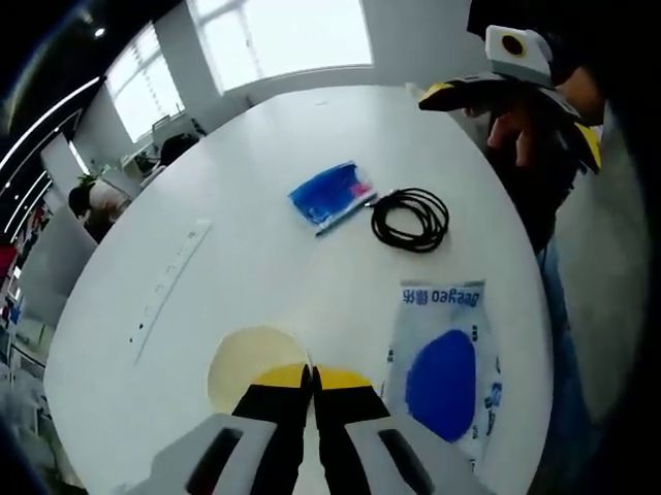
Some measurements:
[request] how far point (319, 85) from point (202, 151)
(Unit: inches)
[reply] Roughly 65.0 in.
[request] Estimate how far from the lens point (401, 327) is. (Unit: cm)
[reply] Somewhere near 21.0 cm.
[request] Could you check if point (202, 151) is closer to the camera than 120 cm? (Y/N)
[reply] Y.
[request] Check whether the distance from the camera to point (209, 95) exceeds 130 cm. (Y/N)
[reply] Y.
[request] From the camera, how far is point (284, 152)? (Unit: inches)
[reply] 20.8 in, roughly.
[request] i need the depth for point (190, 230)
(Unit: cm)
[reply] About 40.4 cm.
